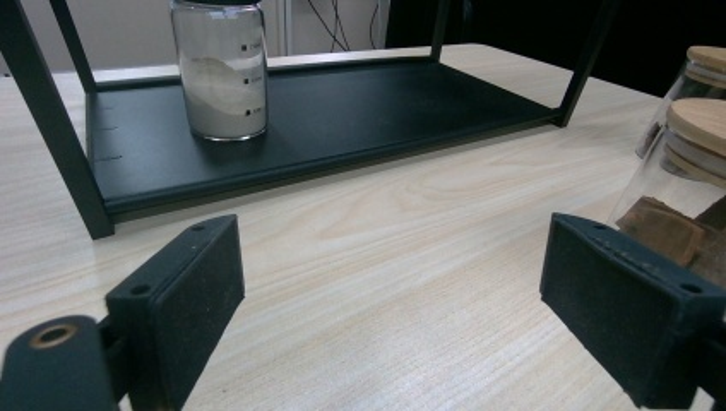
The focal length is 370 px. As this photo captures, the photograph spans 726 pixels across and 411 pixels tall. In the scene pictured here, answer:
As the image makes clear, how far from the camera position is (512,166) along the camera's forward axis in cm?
28.7

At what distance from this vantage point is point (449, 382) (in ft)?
0.460

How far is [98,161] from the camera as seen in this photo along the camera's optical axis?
0.226 m

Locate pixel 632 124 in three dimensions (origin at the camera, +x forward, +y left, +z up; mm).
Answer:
(393, -288, 87)

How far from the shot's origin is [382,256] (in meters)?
0.194

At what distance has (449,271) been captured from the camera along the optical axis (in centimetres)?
18.9

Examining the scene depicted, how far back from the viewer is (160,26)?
4.500 ft

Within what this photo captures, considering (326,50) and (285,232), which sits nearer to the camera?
(285,232)

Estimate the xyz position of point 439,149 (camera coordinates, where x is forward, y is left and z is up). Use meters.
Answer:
(0.300, -0.062, 0.045)

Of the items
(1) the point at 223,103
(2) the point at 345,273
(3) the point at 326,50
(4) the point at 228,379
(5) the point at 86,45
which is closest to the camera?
(4) the point at 228,379

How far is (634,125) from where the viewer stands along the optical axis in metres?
0.387

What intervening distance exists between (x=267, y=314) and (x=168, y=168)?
126 mm

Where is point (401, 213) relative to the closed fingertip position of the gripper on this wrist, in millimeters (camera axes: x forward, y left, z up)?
(113, -14, 3)

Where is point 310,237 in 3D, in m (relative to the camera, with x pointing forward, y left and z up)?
(0.201, 0.028, -0.017)

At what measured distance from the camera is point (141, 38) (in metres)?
1.361

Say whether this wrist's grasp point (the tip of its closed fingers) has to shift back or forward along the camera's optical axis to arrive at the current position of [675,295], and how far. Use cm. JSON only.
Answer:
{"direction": "back", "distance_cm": 5.9}

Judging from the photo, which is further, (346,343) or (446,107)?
(446,107)

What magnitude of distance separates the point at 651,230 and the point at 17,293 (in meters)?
0.271

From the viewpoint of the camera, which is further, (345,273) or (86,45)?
(86,45)

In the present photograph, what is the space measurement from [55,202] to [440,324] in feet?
0.716

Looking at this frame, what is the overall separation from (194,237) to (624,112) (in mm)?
495

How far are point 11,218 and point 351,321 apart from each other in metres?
0.188

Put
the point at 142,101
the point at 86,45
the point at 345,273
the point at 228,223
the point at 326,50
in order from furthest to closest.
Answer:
the point at 326,50 > the point at 86,45 > the point at 142,101 > the point at 345,273 > the point at 228,223

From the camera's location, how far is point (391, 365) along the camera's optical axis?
5.67 inches

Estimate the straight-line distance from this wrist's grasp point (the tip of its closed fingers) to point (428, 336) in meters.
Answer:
0.067

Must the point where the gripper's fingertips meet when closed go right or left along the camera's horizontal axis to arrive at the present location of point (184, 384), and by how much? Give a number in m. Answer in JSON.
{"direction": "left", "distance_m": 0.041}

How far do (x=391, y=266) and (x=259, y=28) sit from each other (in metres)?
0.172
